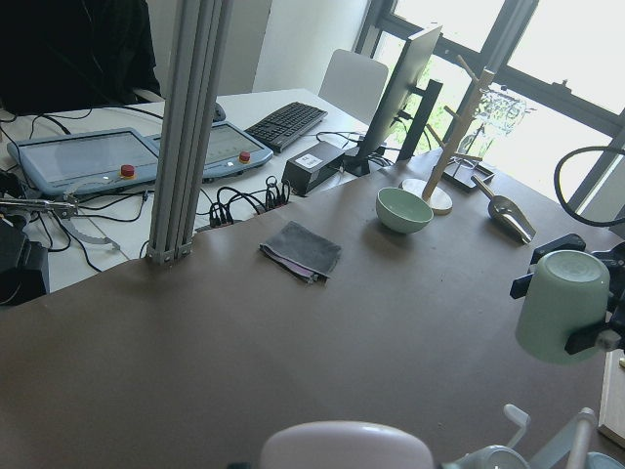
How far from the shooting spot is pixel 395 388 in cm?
66.0

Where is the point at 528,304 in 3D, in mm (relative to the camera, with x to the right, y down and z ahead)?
(216, 67, 455)

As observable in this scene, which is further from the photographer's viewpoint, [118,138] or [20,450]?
[118,138]

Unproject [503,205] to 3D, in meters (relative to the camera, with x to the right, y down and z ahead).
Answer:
(0.508, -0.084, 1.213)

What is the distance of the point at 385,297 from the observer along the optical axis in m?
0.821

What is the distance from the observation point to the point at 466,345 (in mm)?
778

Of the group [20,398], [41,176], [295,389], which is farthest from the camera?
[41,176]

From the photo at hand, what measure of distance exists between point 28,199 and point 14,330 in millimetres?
380

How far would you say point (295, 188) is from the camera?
1.229 metres

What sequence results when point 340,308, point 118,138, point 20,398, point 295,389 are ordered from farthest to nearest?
1. point 118,138
2. point 340,308
3. point 295,389
4. point 20,398

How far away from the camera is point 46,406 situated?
19.68 inches

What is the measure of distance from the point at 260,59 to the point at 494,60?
1.336m

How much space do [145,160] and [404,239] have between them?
0.641 meters

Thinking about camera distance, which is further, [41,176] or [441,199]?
[441,199]

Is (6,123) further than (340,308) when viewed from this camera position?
Yes

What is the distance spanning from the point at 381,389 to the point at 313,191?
2.261ft

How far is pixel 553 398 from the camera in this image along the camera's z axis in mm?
734

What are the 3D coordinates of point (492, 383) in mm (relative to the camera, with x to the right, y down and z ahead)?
(286, 233, 724)

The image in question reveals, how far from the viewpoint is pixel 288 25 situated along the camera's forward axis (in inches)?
93.97

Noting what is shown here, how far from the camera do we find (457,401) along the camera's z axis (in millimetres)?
674

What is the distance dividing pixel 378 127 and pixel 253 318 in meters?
0.688

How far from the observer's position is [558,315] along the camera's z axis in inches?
16.91

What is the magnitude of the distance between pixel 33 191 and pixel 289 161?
595 millimetres
